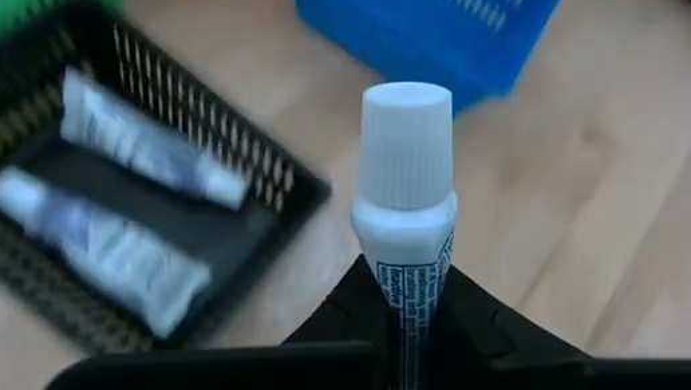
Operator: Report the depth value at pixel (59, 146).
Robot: Somewhere near 232 mm.
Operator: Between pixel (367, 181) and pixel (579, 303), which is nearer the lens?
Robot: Pixel (367, 181), by the look of it.
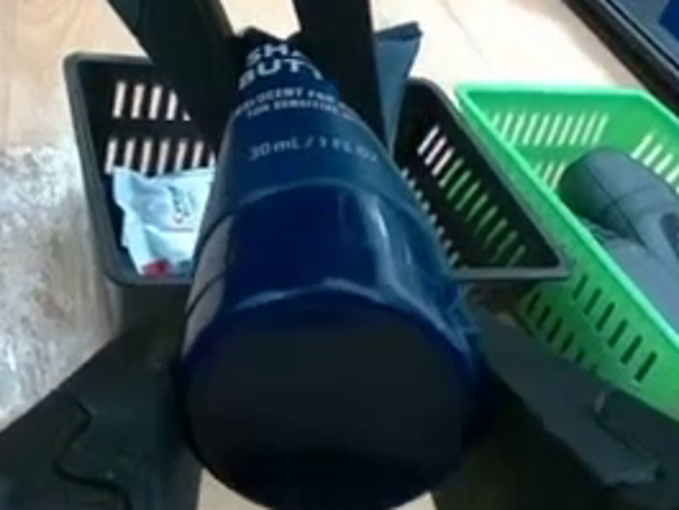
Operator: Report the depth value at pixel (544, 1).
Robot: Somewhere near 627 mm.
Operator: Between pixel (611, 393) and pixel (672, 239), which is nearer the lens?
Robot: Pixel (611, 393), by the look of it.
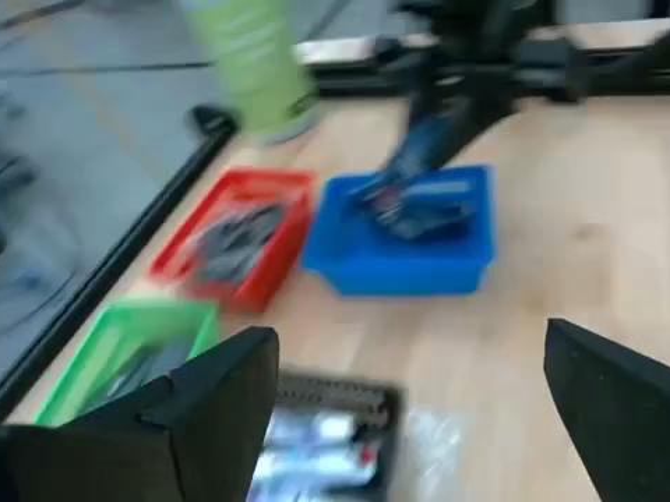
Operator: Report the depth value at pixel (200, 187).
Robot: Somewhere near 603 mm.
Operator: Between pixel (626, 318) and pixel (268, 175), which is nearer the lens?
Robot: Pixel (626, 318), by the look of it.
